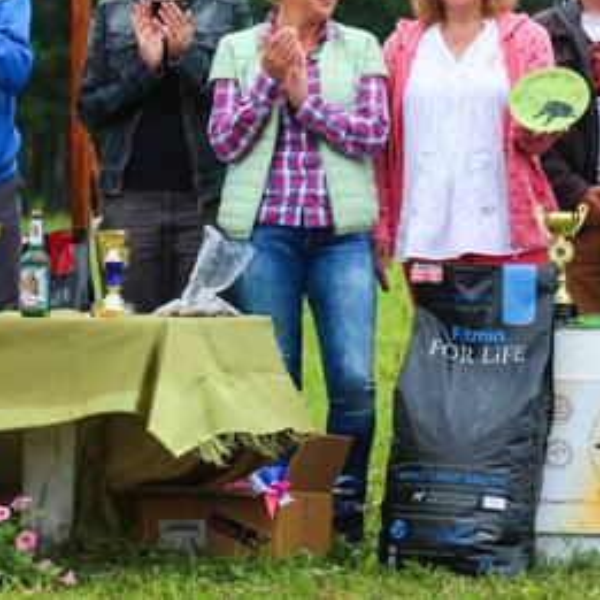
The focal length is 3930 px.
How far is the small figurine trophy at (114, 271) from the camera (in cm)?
1026.6
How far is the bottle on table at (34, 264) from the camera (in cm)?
1034.4
